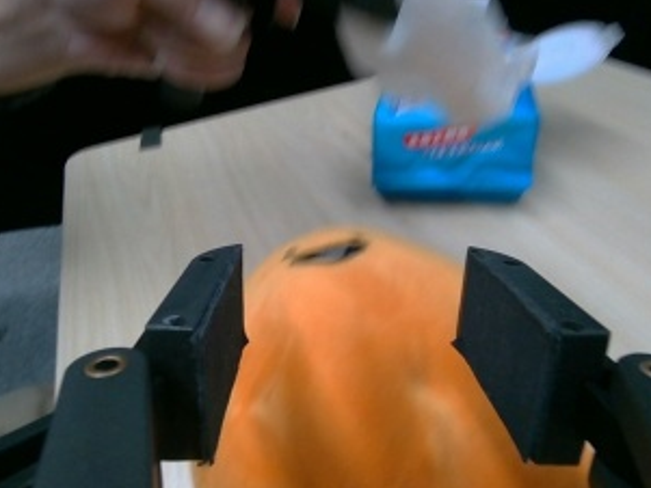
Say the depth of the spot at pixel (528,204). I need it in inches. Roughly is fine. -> 14 inches.
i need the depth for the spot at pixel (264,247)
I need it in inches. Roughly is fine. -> 13 inches.
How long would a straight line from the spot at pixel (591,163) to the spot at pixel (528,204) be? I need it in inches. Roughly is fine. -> 3 inches.
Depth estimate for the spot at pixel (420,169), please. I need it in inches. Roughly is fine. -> 13 inches.
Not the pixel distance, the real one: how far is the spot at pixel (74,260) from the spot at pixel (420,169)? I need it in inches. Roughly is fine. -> 10 inches.
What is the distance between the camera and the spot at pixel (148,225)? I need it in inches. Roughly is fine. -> 14 inches.
